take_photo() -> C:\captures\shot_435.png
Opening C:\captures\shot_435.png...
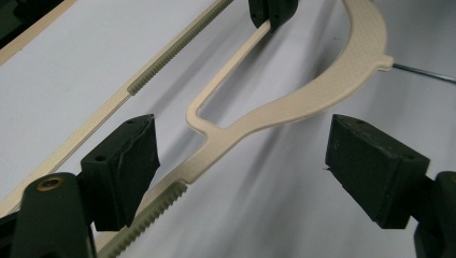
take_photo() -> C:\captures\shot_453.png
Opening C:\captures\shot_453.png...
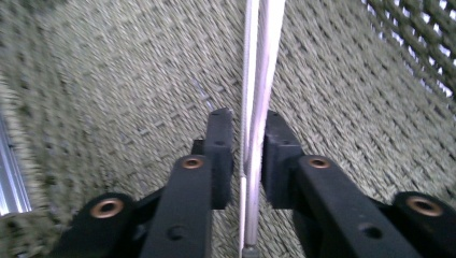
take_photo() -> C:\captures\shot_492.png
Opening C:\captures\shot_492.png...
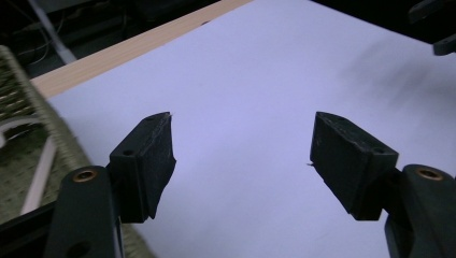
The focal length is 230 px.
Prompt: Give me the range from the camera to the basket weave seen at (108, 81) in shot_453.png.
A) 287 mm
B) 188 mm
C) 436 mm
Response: B) 188 mm

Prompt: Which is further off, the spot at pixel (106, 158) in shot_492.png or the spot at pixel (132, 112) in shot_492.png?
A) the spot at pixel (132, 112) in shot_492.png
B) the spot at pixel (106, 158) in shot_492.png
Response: A) the spot at pixel (132, 112) in shot_492.png

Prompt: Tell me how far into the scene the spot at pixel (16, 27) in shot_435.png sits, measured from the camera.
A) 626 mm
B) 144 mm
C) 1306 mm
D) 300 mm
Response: C) 1306 mm

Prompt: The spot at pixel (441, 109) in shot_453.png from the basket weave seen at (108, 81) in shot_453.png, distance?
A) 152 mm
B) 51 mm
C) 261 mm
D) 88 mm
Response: C) 261 mm

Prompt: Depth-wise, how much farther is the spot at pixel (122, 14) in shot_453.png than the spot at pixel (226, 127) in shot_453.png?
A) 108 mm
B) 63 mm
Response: A) 108 mm

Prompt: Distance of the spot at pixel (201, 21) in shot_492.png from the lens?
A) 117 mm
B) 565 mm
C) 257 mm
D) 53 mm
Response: B) 565 mm

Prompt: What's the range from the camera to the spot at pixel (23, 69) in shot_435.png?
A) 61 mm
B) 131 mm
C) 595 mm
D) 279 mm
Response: D) 279 mm

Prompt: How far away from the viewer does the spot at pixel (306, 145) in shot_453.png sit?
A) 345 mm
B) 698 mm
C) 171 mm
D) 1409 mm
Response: C) 171 mm

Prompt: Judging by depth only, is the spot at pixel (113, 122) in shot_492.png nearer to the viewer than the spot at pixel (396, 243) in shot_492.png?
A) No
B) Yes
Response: A) No

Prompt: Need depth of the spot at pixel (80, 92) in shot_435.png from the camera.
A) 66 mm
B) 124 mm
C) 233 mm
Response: C) 233 mm

